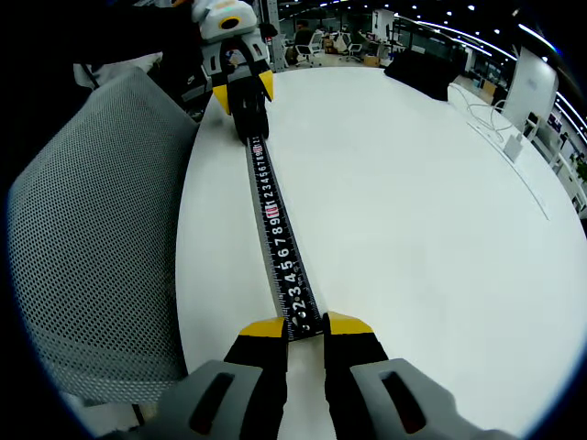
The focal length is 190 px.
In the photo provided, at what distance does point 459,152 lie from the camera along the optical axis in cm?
21.7

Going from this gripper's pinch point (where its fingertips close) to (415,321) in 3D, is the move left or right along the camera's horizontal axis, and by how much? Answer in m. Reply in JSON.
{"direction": "right", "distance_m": 0.081}

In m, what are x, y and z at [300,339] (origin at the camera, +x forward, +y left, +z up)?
(0.118, 0.000, -0.079)

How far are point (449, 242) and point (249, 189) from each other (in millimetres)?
209

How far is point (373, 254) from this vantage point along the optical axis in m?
0.15

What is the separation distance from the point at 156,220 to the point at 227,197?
0.306 ft

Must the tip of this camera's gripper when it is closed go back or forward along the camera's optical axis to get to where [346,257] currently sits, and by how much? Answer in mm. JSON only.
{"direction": "forward", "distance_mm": 23}

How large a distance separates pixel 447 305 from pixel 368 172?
0.505 ft

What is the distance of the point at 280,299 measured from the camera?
0.415ft

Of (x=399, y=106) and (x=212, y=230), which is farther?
(x=399, y=106)

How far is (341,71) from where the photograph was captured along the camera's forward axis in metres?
0.46

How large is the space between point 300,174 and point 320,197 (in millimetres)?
39

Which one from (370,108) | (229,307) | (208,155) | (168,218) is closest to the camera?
(229,307)

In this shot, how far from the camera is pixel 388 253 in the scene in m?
0.15

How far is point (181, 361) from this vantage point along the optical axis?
0.11 metres

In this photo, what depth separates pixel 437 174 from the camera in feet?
0.63

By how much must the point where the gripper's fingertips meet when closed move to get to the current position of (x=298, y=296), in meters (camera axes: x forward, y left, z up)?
(0.001, 0.005, 0.013)

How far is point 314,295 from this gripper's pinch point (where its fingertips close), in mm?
15

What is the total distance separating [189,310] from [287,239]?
103 mm

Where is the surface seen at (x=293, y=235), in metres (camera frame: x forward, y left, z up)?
(0.156, 0.006, -0.008)

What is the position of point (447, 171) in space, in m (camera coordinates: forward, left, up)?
(0.194, -0.190, 0.070)

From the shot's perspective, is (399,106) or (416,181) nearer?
(416,181)

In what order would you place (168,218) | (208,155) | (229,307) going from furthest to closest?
(208,155)
(168,218)
(229,307)

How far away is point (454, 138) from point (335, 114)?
221 millimetres

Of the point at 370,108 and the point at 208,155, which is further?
the point at 370,108

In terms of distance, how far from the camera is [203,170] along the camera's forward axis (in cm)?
22.5

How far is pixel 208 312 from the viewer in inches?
5.16
